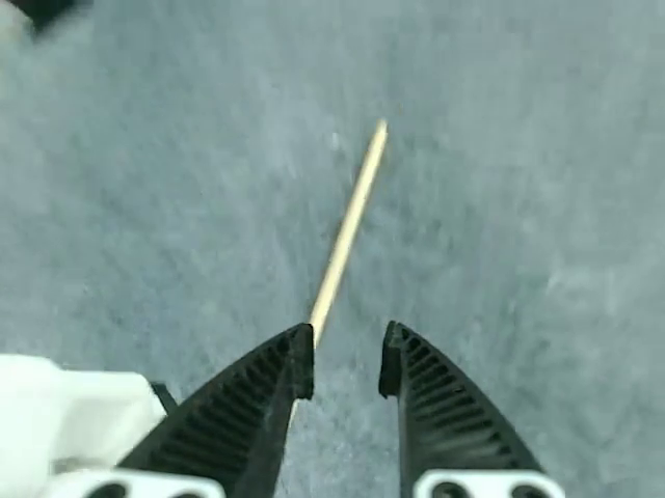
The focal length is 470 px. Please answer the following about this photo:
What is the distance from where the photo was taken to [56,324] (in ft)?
0.665

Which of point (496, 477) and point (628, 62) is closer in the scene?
point (496, 477)

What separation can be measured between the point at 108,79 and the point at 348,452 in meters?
0.211

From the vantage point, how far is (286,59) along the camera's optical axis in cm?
22.0

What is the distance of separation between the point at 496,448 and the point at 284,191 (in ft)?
0.466

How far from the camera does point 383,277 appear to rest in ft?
0.598

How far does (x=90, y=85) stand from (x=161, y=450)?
21.8 cm

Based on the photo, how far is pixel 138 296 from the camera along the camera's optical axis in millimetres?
199

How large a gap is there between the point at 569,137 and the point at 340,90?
9.7 centimetres

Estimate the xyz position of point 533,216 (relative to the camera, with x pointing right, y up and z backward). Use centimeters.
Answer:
(7.2, 1.3, -17.9)

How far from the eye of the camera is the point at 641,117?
0.597 ft

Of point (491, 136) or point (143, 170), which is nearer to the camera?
point (491, 136)

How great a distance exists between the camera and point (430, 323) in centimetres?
17.4

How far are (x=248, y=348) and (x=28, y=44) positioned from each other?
216 millimetres

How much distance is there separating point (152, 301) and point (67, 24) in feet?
0.559

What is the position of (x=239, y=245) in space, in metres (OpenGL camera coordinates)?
(-0.044, 0.002, -0.197)

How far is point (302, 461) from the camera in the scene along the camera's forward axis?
169 millimetres

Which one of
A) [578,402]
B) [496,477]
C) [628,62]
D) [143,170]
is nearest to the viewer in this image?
[496,477]

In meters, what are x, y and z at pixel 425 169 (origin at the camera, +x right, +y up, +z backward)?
(0.033, 0.033, -0.192)

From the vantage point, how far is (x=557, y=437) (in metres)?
0.156

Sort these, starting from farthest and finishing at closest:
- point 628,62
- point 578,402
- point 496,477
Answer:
point 628,62
point 578,402
point 496,477

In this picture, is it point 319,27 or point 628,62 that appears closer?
point 628,62

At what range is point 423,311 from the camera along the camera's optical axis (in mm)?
176
